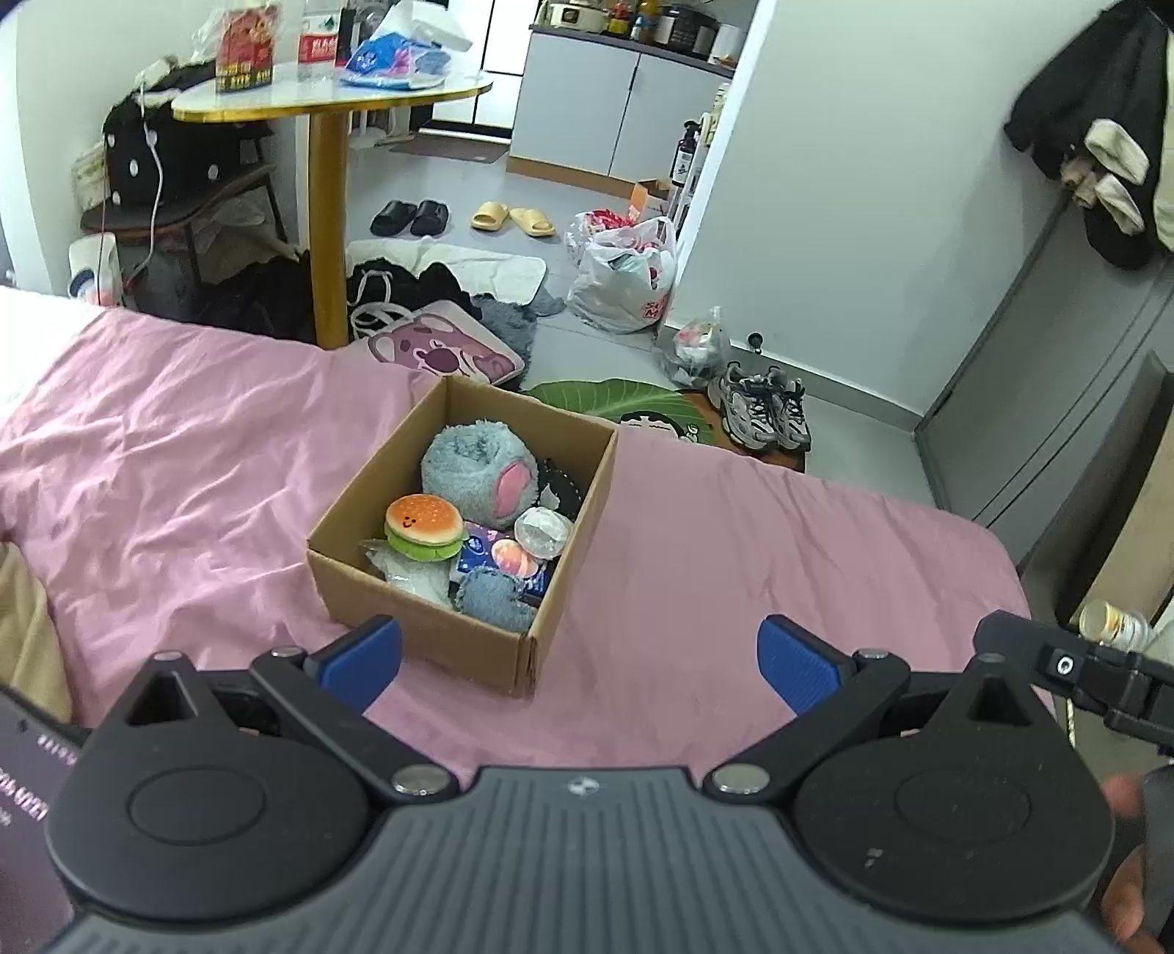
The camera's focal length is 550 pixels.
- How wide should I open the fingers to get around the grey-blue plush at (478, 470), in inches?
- Looks like 3.7 inches.
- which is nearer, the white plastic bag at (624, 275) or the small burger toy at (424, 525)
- The small burger toy.
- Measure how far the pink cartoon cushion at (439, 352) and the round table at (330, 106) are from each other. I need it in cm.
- Straight line: 64.5 centimeters.
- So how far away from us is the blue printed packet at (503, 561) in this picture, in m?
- Depth: 0.382 meters.
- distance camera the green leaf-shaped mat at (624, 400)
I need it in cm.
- Somewhere near 129.9 centimeters.
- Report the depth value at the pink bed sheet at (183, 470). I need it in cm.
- It's 41.1 centimeters away.
